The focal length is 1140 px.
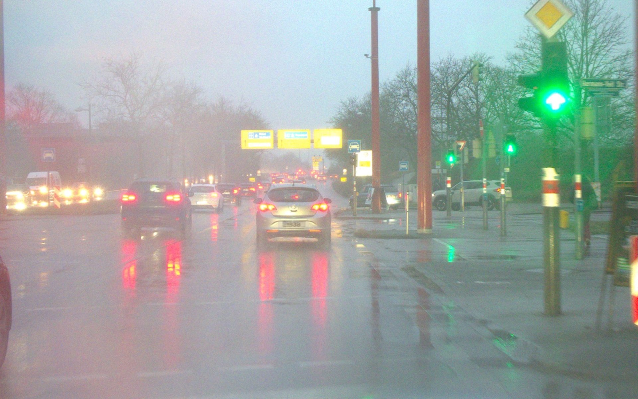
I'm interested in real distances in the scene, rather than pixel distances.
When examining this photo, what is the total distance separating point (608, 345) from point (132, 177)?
23762mm

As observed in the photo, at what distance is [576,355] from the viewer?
9.42m

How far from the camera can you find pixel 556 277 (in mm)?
9581

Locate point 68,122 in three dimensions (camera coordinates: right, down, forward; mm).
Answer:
(-9849, -2851, 45112)

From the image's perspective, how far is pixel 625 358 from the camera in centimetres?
941

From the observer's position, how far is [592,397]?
939 cm

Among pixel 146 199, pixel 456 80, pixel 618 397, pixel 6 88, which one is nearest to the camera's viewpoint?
pixel 618 397

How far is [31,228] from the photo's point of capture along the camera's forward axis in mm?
45002

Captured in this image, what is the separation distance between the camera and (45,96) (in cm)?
4493

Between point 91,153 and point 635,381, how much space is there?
44343 mm

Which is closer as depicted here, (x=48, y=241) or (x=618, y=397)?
(x=618, y=397)

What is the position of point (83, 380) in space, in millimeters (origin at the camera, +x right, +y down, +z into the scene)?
(-1781, 1409, 8707)

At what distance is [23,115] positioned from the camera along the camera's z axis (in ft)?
147

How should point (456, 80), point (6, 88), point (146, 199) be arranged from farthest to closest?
point (6, 88)
point (146, 199)
point (456, 80)

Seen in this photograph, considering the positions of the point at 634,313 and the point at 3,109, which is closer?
the point at 634,313

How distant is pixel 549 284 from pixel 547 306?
0.18 metres

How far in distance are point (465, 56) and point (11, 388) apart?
6.82m

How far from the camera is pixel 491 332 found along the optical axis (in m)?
9.57

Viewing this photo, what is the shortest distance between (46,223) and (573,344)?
124 feet

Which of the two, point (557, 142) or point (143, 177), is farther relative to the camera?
point (143, 177)

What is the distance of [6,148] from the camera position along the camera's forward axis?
147 ft

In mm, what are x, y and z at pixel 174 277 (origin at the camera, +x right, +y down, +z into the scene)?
(-3954, 2257, 31687)

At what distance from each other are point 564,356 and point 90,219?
4386cm
